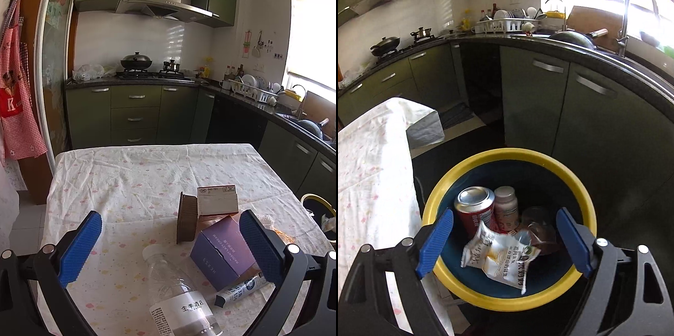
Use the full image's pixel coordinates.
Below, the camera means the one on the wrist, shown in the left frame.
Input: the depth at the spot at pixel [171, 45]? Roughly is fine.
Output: 5 feet.
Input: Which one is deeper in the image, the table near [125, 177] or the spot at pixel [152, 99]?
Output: The spot at pixel [152, 99] is further.
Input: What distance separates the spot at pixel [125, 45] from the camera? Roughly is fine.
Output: It's 5 feet away.
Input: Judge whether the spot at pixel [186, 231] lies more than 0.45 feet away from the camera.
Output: yes
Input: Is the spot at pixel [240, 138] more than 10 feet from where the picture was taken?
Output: no
